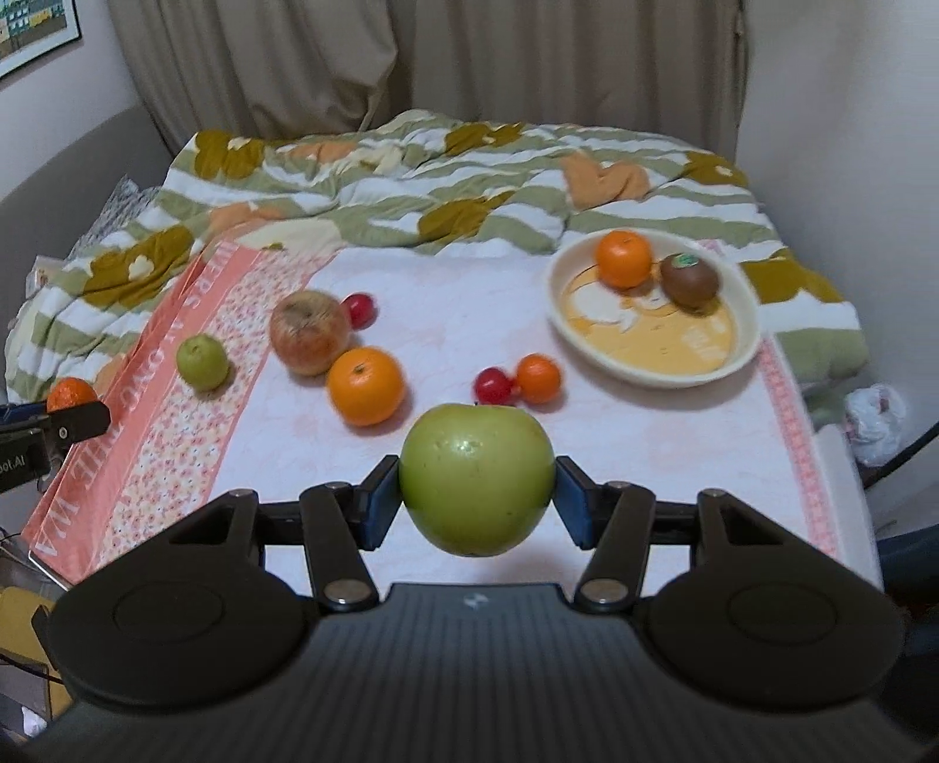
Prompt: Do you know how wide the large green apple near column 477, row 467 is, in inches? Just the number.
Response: 1.8

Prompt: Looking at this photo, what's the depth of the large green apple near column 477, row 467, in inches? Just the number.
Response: 4.5

